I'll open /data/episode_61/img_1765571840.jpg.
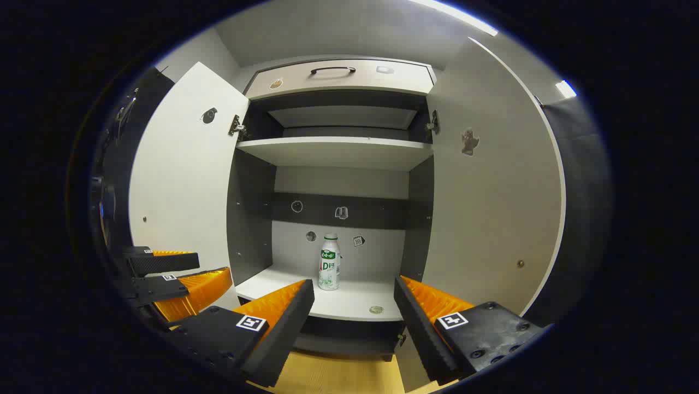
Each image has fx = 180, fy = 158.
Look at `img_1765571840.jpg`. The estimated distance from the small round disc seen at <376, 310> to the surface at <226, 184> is 50.9 centimetres.
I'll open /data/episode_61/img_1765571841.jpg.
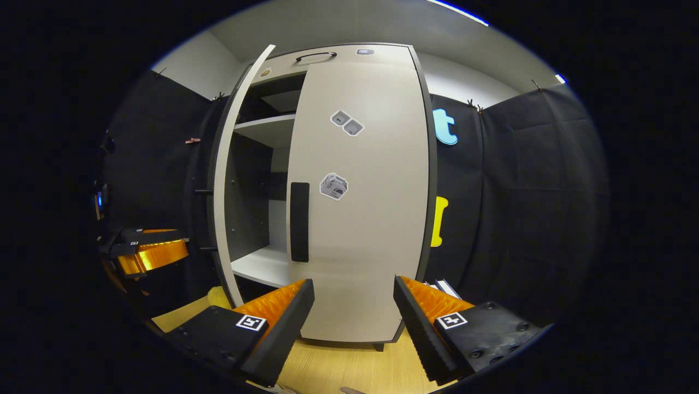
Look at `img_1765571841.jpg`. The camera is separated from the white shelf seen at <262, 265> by 42.7 centimetres.
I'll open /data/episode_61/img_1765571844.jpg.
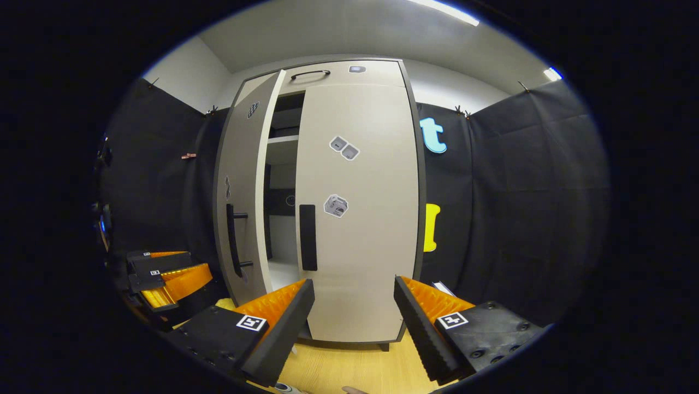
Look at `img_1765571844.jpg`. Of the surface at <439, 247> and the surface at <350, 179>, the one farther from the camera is the surface at <439, 247>.
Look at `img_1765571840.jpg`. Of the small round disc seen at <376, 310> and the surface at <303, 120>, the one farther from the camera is the surface at <303, 120>.
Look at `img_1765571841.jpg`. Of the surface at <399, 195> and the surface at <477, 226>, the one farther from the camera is the surface at <477, 226>.
